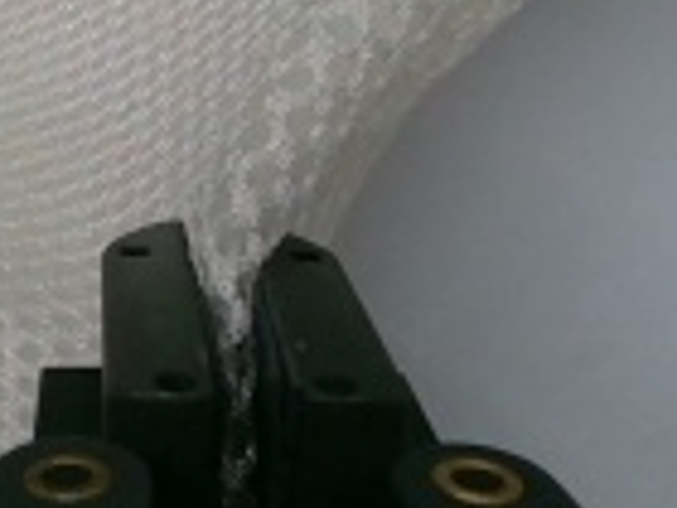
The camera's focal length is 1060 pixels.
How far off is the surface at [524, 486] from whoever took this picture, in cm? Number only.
7.3
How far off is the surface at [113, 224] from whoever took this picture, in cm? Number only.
14.5
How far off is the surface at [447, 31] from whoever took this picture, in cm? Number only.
12.2
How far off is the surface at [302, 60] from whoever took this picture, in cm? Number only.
11.4
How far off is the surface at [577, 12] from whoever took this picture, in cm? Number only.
18.6
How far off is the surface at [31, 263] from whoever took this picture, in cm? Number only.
13.6
